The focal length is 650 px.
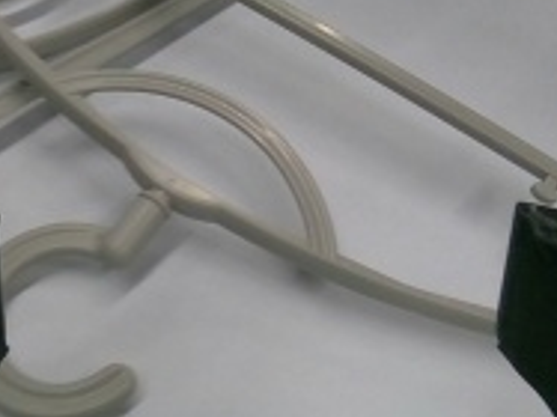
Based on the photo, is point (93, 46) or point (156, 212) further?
point (93, 46)

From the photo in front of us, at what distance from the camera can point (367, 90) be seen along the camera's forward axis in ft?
1.026

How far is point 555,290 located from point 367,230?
16.8 centimetres

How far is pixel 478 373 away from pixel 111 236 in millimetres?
131

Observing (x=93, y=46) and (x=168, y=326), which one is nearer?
(x=168, y=326)

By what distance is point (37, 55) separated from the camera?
26.6 cm

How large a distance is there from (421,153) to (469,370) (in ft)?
0.333

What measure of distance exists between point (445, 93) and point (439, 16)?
2.62 inches

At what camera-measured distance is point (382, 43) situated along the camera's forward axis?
1.116 ft

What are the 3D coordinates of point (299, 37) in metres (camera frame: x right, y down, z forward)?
(0.009, -0.082, 0.312)

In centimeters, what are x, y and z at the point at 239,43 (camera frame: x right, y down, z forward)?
(-2.0, -8.0, 31.3)

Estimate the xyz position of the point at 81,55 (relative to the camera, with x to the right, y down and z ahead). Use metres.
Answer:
(-0.088, -0.068, 0.278)

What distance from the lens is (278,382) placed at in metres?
0.206

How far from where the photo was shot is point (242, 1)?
0.310 m

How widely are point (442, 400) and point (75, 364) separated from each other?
118mm

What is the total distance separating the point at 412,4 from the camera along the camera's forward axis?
0.370 m

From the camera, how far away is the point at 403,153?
29.0 centimetres

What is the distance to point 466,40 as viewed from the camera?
0.358m

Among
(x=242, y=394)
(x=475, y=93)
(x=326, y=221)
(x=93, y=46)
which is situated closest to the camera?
(x=242, y=394)

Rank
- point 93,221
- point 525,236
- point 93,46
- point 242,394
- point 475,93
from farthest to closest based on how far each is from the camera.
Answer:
point 475,93 > point 93,46 > point 93,221 > point 242,394 > point 525,236

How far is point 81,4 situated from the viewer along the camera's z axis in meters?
0.303

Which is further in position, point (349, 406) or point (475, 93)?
point (475, 93)

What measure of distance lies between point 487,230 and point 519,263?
185mm
